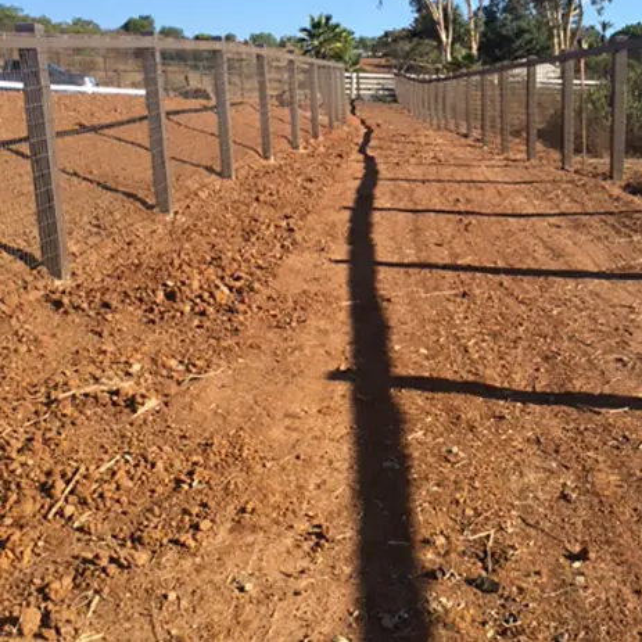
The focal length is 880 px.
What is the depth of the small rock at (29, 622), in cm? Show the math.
Edges: (31, 606), (27, 641)
Real span ≈ 9.6 cm
Span in pixels = √((31 - 27)² + (641 - 606)²) = 35 px
Distance = focal length · real span / span in pixels = 880 · 9.6 / 35 = 241.4 cm
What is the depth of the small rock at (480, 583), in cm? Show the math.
Edges: (466, 577), (496, 593)
Real span ≈ 9.9 cm
Span in pixels = √((496 - 466)² + (593 - 577)²) = 34 px
Distance = focal length · real span / span in pixels = 880 · 9.9 / 34 = 256.2 cm
